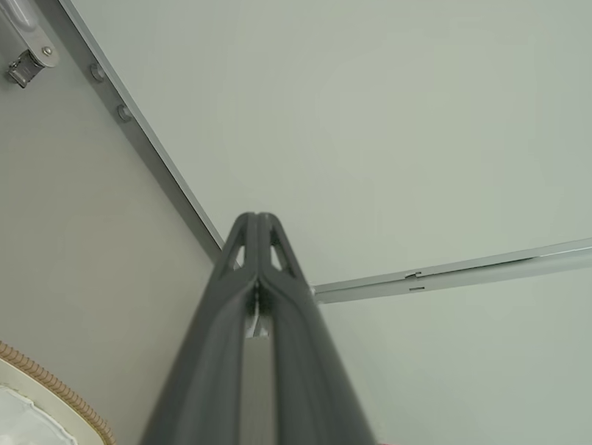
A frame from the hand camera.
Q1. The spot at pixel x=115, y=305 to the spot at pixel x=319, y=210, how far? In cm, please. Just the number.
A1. 44.6

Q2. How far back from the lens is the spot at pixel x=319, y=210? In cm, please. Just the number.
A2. 78.9

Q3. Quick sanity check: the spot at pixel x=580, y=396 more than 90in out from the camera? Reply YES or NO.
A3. NO.

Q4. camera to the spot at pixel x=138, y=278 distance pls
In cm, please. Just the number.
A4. 68.2

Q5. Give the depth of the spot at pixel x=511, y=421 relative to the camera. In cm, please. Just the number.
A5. 131.4

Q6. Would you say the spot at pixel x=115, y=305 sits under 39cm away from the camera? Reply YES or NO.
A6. NO.

